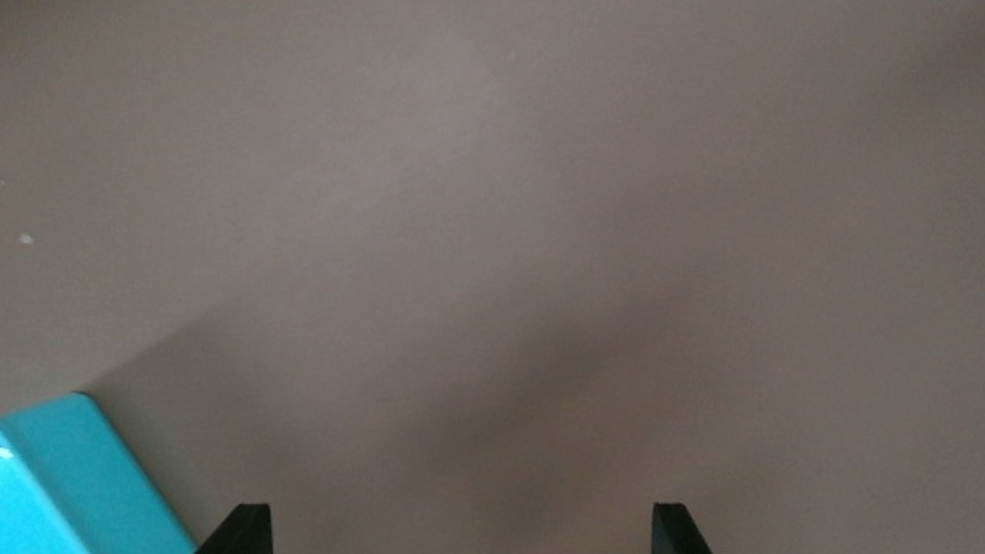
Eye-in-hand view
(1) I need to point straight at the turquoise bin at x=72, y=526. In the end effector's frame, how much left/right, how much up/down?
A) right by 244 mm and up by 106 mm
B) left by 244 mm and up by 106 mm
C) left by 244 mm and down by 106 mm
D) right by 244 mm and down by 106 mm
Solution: C
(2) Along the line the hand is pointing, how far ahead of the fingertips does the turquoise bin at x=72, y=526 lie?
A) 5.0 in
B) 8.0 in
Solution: B
